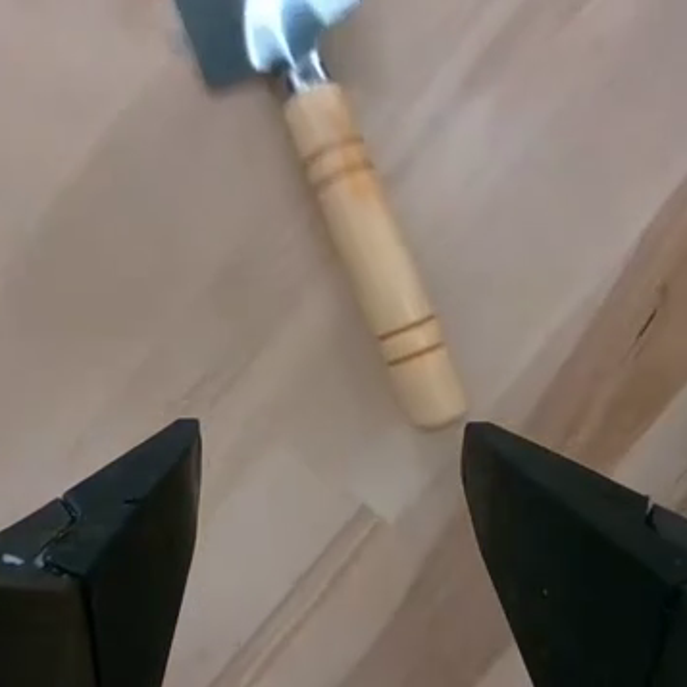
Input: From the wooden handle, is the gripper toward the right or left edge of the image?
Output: left
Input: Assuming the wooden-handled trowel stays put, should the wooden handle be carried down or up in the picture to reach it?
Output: up
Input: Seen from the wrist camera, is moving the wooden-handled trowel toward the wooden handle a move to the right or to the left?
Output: right
